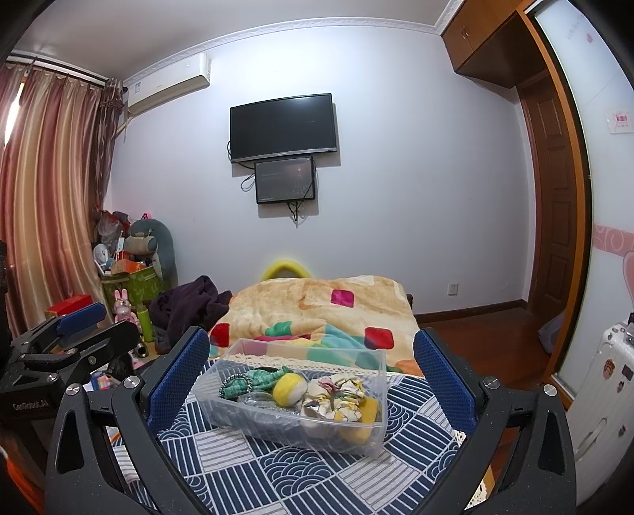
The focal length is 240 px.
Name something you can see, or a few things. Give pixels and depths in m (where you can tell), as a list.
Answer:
- white suitcase (602, 396)
- ball (288, 390): 0.277 m

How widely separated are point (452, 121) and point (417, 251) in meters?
1.056

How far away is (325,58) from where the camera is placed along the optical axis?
135.6 cm

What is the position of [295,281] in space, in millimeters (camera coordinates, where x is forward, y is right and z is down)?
(990, -61, 72)

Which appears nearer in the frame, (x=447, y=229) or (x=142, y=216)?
(x=447, y=229)

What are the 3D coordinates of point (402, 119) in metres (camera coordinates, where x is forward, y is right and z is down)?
(1.425, 0.653, -1.016)

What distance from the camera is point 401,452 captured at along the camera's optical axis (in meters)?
0.225

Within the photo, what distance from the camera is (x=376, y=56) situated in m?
1.316

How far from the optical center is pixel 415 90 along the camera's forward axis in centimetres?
135.7

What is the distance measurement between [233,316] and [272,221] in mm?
963

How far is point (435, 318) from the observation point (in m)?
1.713

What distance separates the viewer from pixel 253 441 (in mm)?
263

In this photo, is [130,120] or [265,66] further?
[130,120]

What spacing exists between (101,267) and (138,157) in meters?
0.992

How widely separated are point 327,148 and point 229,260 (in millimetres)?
1049

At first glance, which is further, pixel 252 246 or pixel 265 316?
pixel 252 246

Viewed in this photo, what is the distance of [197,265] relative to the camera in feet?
5.837

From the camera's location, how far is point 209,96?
148.3 cm
